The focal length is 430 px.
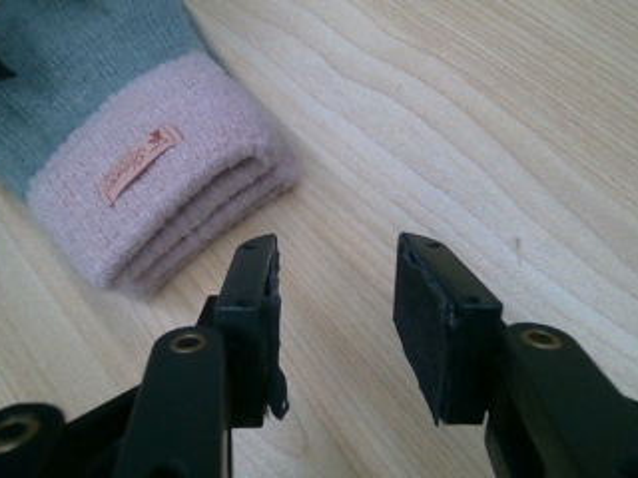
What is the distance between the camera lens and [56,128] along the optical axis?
169 mm

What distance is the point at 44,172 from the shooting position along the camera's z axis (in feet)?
0.490

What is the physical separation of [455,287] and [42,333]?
15.3 cm

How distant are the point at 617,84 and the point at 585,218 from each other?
0.058 m

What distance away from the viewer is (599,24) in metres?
0.179

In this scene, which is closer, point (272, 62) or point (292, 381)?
point (292, 381)

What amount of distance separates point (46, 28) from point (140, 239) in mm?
118

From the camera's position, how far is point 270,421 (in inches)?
5.70

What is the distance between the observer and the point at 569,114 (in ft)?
0.555

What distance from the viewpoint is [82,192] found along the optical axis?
14.3cm

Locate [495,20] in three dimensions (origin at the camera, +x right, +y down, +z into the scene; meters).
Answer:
(0.073, -0.091, 0.183)

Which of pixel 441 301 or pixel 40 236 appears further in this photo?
pixel 40 236

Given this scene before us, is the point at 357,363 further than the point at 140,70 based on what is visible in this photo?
No

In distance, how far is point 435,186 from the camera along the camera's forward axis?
165 millimetres

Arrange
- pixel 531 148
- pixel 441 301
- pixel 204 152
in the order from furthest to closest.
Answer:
1. pixel 531 148
2. pixel 204 152
3. pixel 441 301

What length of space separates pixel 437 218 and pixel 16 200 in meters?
0.170

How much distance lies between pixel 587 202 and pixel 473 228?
1.64 inches

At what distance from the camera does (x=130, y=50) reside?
0.179m

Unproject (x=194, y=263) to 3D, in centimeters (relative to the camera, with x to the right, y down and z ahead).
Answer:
(-4.7, 0.9, 16.2)

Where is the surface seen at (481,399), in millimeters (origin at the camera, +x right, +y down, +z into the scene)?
(28, 28, 75)

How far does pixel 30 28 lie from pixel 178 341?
0.618 ft

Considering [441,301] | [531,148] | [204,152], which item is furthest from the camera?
[531,148]

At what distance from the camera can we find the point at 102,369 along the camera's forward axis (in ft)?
0.500
